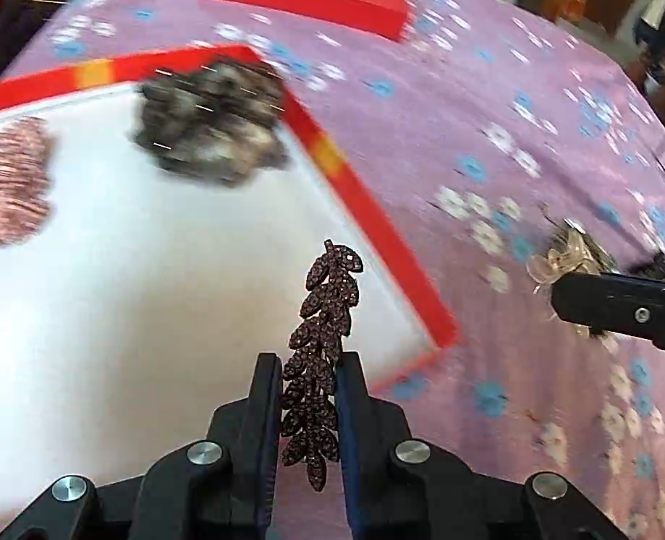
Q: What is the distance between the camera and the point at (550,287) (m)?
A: 0.298m.
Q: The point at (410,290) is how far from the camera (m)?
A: 0.243m.
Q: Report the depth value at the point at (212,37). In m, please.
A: 0.352m.
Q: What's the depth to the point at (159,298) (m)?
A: 0.207m.
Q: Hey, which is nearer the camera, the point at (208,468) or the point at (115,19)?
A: The point at (208,468).
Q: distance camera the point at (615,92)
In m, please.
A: 0.592m.
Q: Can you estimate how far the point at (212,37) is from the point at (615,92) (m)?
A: 0.638m.
